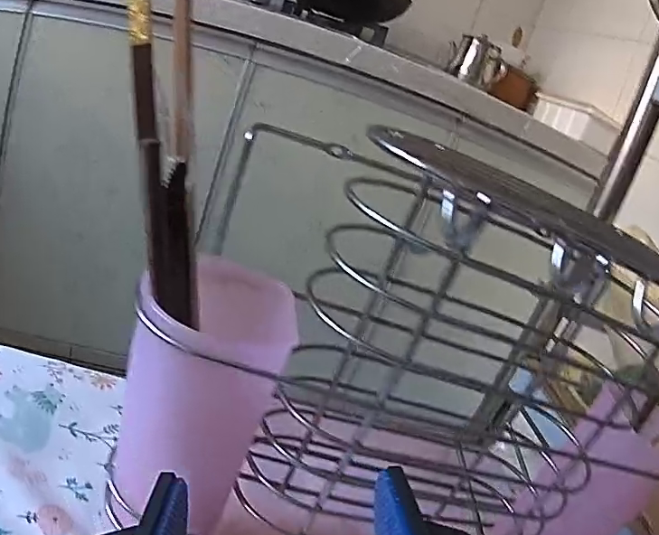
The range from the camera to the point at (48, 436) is 29.2 cm.
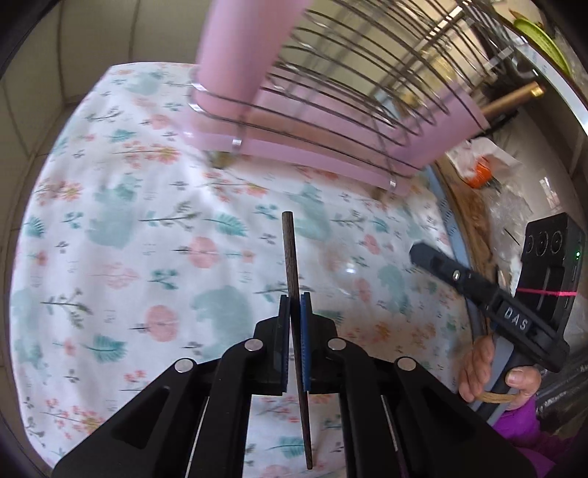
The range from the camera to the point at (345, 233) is 21.3 cm.
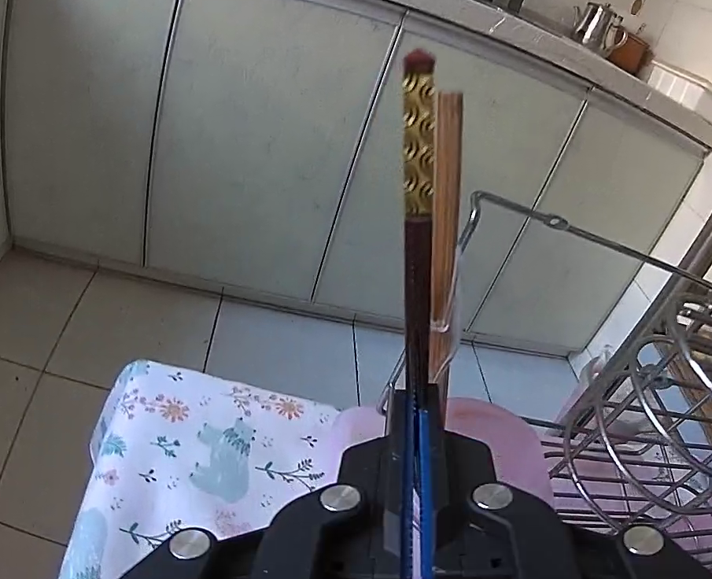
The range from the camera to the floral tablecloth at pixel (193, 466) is 28.0 cm.
